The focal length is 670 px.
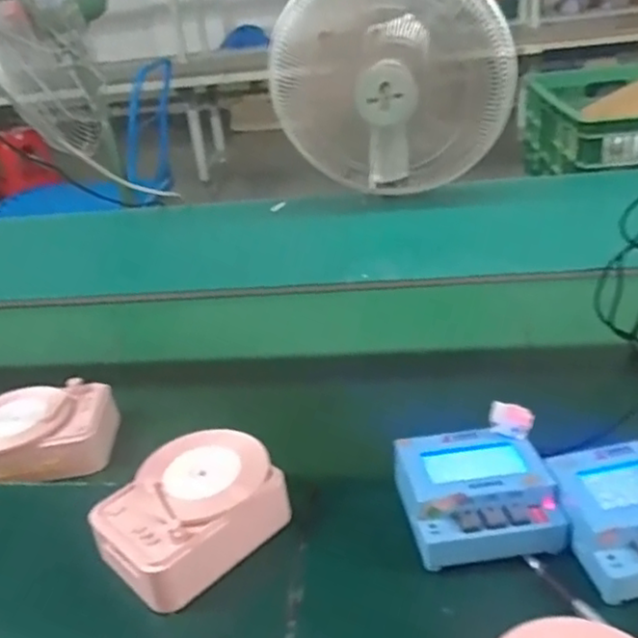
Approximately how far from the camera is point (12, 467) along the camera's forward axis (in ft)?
2.03

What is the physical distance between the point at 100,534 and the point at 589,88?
1.87 m

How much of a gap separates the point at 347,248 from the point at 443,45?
0.36 metres

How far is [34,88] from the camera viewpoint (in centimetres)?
169.7

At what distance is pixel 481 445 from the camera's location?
0.52m

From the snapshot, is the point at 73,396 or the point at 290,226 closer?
the point at 73,396

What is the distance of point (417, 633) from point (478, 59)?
0.90m

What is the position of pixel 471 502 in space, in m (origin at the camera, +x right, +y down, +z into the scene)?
(0.107, 0.129, 0.470)

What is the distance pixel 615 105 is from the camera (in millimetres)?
1892

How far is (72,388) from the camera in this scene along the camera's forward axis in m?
0.68

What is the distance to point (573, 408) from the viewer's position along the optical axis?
72.4cm

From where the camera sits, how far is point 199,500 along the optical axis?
503 mm

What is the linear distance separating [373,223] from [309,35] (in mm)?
319

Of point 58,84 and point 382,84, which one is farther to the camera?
point 58,84

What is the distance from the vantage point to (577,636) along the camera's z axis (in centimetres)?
36.6

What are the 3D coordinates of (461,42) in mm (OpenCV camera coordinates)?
(227, -440, 1067)

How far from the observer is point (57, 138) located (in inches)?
64.36

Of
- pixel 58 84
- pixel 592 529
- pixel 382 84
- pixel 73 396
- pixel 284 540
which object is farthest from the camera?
pixel 58 84

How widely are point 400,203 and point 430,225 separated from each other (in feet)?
0.40

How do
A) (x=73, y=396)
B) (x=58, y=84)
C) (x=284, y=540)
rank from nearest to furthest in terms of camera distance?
(x=284, y=540) < (x=73, y=396) < (x=58, y=84)

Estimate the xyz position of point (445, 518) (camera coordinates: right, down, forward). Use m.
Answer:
(0.089, 0.140, 0.470)

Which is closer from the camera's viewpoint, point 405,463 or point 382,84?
point 405,463

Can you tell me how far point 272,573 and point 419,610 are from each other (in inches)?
4.23
